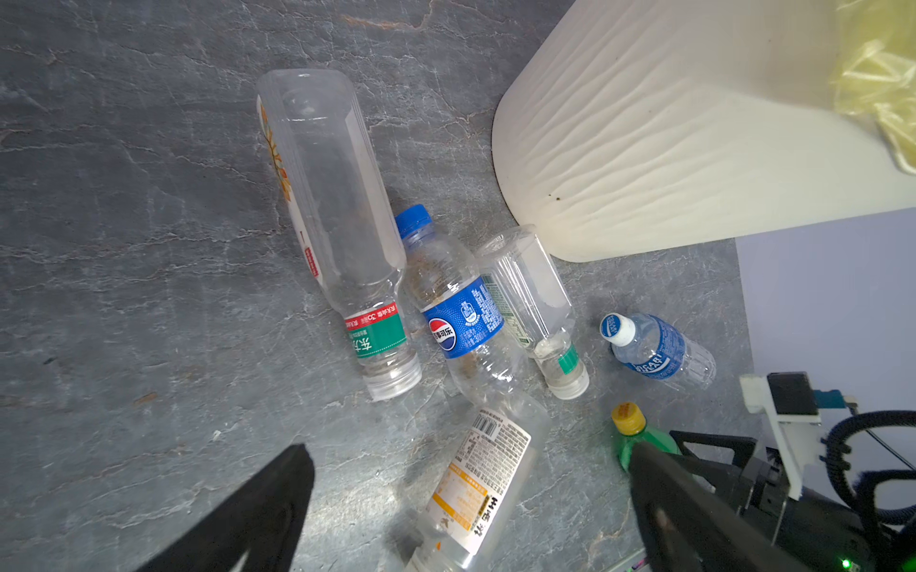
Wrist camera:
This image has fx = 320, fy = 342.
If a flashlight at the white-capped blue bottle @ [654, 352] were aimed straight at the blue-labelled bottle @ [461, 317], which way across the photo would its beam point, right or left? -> Left.
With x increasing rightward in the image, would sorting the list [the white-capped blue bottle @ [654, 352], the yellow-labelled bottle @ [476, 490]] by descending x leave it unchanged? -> Yes.
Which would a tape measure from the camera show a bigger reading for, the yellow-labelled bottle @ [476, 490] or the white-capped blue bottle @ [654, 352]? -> The white-capped blue bottle.
